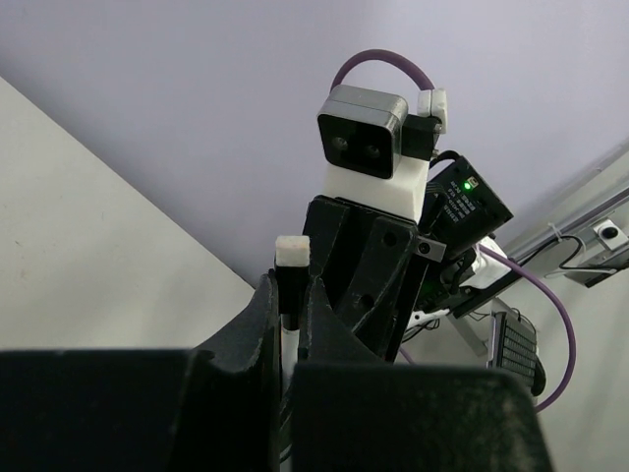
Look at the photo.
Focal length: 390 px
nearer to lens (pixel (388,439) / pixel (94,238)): Pixel (388,439)
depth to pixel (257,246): 837 mm
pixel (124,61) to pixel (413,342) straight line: 861 mm
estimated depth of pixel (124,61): 669 mm
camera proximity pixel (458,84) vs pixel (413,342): Pixel (458,84)
